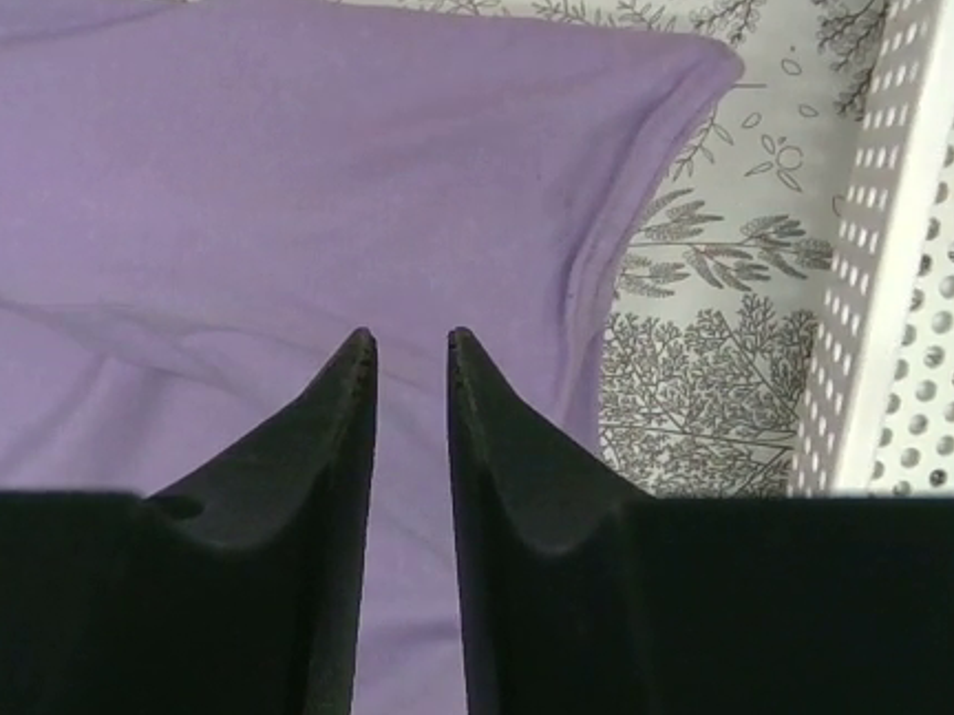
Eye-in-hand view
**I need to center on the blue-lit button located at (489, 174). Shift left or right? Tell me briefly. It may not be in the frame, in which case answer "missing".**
missing

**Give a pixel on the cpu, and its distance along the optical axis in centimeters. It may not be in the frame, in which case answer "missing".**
missing

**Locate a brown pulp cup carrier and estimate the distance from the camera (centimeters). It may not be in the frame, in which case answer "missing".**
missing

**Please report the distance between the fingertips and the shirt located at (153, 159). Use a full sentence. It may not be in the frame, in which case answer "missing".**
The separation between the fingertips and the shirt located at (153, 159) measures 17.5cm.

